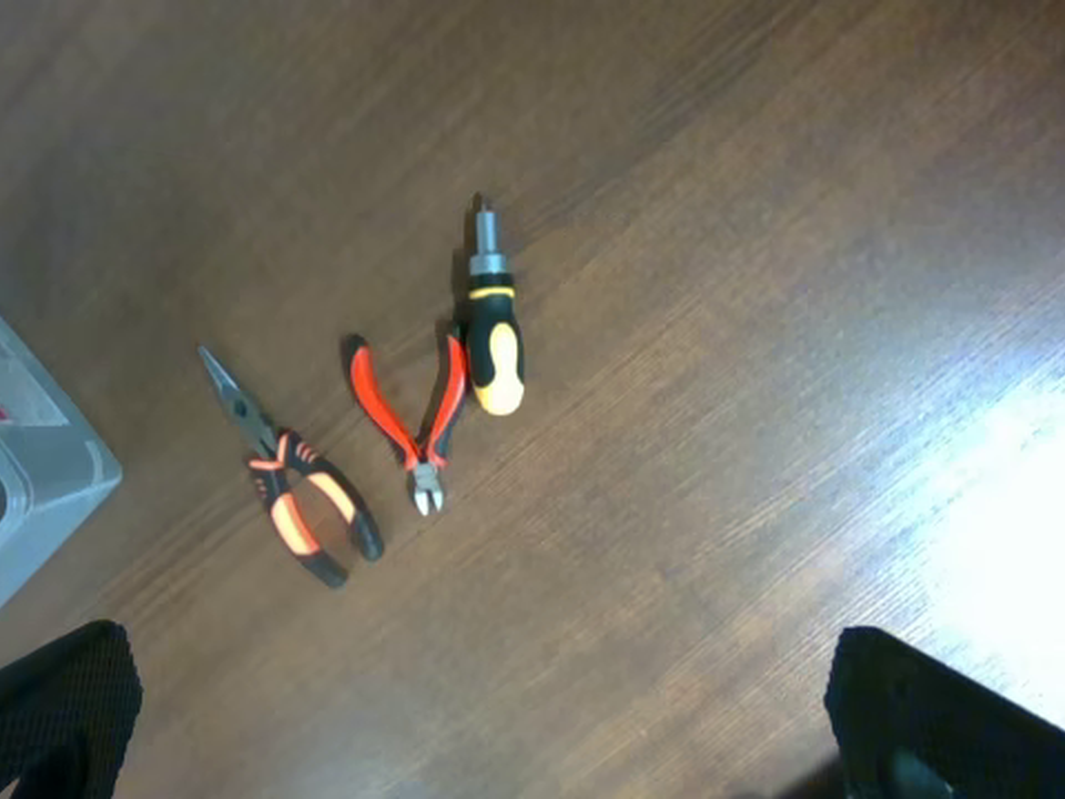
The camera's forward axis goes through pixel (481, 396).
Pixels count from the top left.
Suppose the camera sits at the origin with axes x right, y down, z forward. Where, in mm, is the yellow-black handle?
Answer: (7, -33, 384)
